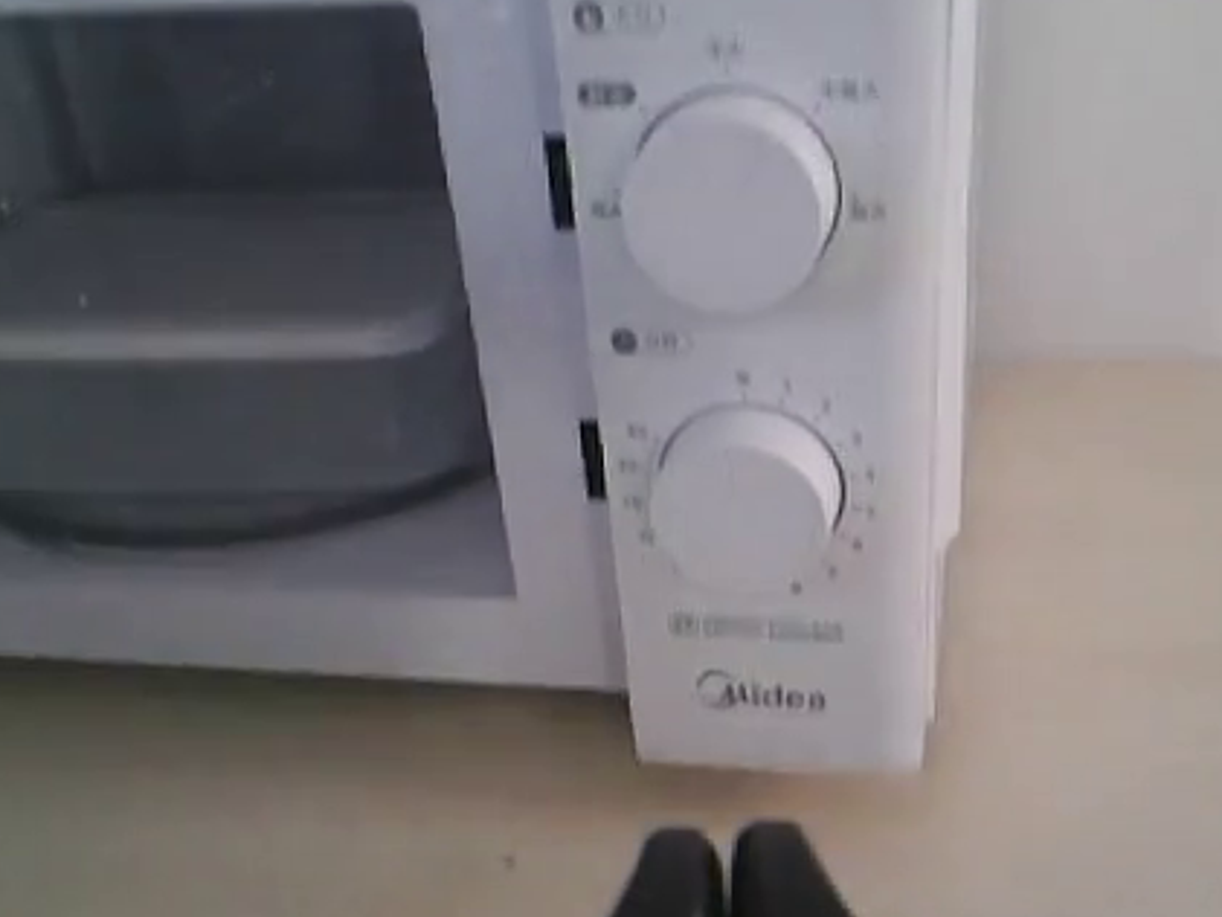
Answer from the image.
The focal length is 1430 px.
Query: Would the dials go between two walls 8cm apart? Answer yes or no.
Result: Yes.
